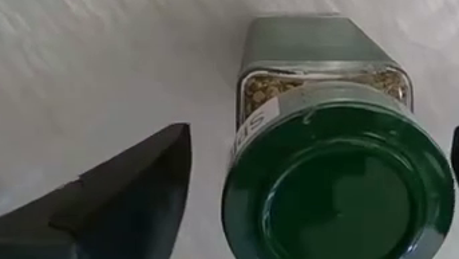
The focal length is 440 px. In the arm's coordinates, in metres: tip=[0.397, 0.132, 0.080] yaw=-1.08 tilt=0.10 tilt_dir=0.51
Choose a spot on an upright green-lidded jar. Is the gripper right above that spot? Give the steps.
Upright green-lidded jar: pixel (332, 161)
Going straight down, the gripper lands at: (323, 141)
Error right in the image ≈ -0.001 m
Error up in the image ≈ 0.009 m, ignoring height (the point only appears below the landing spot because of the viewpoint)
Image right, in the arm's axes = (cos(yaw), sin(yaw)) = (cos(-1.08), sin(-1.08)) = (0.471, -0.882)
Image up, in the arm's axes = (-sin(yaw), cos(yaw)) = (0.882, 0.471)
Move = error right * image right + error up * image up = -0.001 * (0.471, -0.882) + 0.009 * (0.882, 0.471) = (0.007, 0.005) m
Goal = tip + move = (0.397, 0.132) + (0.007, 0.005) = (0.404, 0.137) m
Distance to move = sqrt(0.007^2 + 0.005^2) = 0.009 m
Lined up (within 0.02 m)? 0.009 < 0.02, so yes
